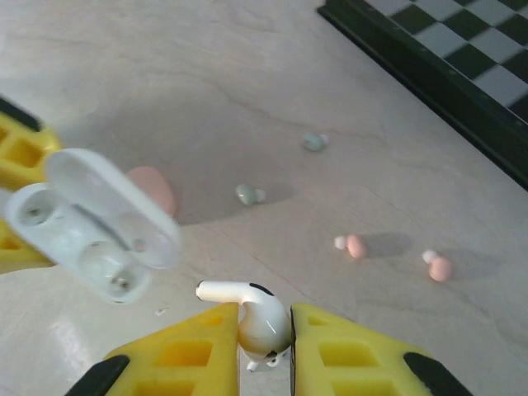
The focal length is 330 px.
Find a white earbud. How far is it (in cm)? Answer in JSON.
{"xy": [265, 329], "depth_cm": 8.3}
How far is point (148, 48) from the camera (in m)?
0.405
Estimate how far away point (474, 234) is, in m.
0.293
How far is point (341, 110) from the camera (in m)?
0.357
